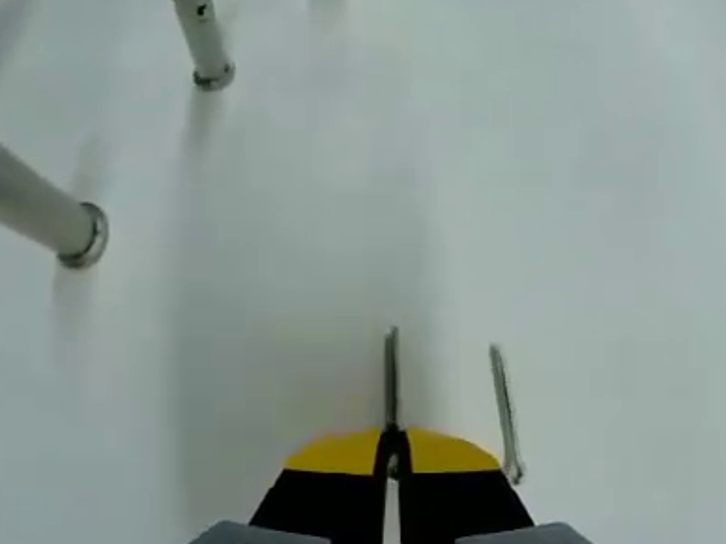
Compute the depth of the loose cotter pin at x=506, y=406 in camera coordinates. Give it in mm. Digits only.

133

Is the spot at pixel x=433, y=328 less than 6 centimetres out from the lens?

no

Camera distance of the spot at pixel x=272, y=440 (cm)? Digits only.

12

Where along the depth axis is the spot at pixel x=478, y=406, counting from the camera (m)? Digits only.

0.13

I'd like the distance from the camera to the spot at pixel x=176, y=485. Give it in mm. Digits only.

116

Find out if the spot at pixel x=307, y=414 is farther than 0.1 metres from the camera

yes

